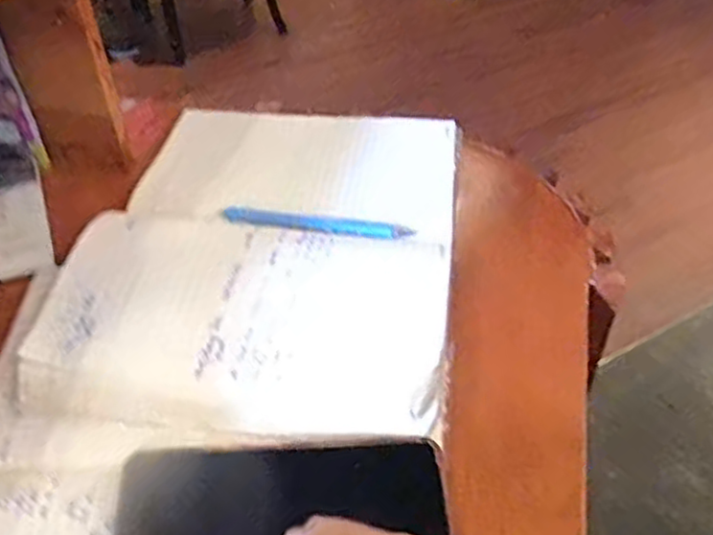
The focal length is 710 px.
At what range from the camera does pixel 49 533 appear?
0.358 m

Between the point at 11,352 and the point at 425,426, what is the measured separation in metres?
0.256

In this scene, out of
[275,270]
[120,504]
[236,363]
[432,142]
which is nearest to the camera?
[120,504]

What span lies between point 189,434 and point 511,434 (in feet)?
0.603

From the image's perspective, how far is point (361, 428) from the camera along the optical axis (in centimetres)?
39.3

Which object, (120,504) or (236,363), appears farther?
(236,363)

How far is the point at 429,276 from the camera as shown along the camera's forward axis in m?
0.482

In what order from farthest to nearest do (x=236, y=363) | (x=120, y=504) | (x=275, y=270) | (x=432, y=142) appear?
(x=432, y=142)
(x=275, y=270)
(x=236, y=363)
(x=120, y=504)

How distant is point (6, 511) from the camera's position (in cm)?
36.5

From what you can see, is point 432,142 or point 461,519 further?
point 432,142

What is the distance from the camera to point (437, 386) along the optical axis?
0.412m

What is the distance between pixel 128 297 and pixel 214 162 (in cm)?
17.6

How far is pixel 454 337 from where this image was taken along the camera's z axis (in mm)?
464

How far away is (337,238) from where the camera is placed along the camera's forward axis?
50.8cm

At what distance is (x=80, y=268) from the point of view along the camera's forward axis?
0.465 meters

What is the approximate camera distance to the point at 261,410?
0.404m

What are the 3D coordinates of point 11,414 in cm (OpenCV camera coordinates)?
(-20.0, 8.5, 40.7)

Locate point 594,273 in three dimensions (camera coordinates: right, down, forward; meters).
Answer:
(0.172, 0.005, 0.517)

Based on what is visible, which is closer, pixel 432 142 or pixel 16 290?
pixel 16 290

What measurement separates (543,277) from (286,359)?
205 mm

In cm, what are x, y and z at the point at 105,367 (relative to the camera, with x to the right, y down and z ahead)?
(-15.2, 6.1, 42.8)

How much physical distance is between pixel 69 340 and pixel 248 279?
11.7cm

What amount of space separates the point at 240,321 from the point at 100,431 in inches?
4.14
